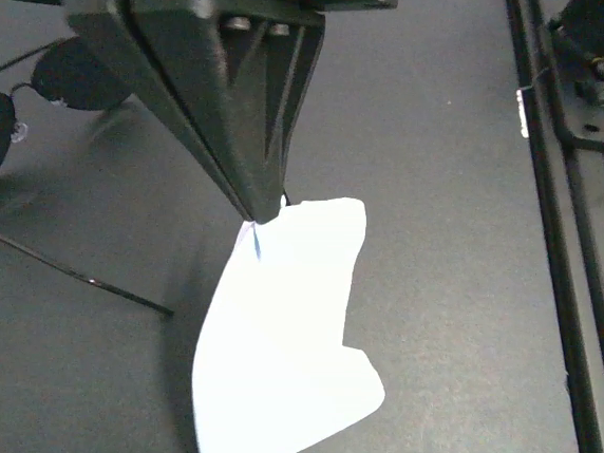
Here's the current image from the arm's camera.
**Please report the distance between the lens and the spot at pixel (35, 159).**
Roughly 26.5 cm from the viewpoint.

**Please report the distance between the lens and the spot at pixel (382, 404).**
Roughly 22.1 cm from the viewpoint.

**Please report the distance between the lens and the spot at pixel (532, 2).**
Roughly 38.1 cm from the viewpoint.

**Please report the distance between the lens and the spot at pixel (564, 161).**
Roughly 31.2 cm from the viewpoint.

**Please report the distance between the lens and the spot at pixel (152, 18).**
Roughly 9.8 cm from the viewpoint.

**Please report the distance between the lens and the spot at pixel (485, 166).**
Roughly 29.8 cm from the viewpoint.

